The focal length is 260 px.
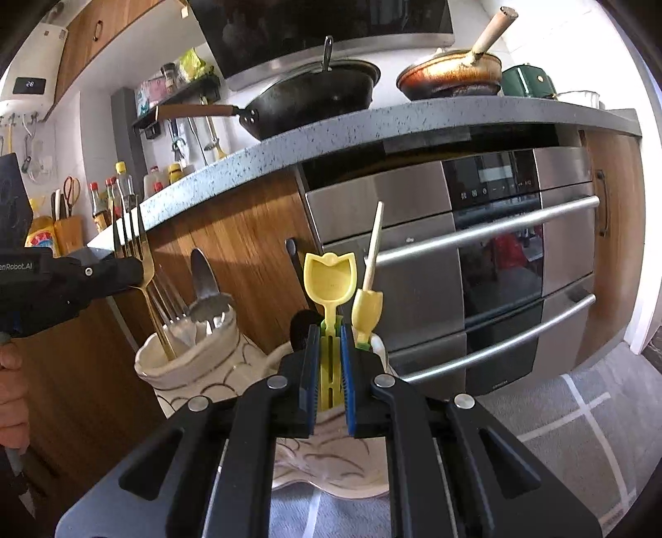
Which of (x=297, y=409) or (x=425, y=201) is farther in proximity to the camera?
(x=425, y=201)

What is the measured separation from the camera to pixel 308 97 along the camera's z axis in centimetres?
43.4

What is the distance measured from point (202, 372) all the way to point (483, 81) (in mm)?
728

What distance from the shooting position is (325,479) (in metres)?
0.12

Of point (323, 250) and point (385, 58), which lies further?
point (385, 58)

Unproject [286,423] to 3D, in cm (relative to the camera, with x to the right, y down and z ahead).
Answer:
(-1.2, 4.4, 6.4)

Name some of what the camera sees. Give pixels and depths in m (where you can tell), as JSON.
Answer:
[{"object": "gold fork", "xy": [146, 269], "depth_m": 0.137}, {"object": "grey checked cloth", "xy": [579, 414]}, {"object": "pale stick", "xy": [375, 240], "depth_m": 0.154}, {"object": "white ceramic holder", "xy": [186, 373], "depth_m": 0.114}, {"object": "yellow tulip-shaped spoon", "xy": [330, 277], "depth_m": 0.141}, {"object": "steel oven", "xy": [476, 269], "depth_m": 0.361}]

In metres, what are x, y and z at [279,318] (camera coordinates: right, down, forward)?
(-0.078, 0.076, 0.399)

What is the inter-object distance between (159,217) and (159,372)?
0.30 metres

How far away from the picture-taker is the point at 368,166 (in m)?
0.38

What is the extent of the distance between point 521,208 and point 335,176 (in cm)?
31.4

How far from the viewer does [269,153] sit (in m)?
0.29

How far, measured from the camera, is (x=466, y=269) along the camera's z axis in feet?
1.19

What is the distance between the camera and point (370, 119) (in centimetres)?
27.3

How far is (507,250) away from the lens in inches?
13.70

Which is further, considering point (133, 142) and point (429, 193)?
point (133, 142)

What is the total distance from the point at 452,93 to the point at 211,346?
67.6 centimetres

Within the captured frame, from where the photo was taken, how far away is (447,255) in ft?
1.17
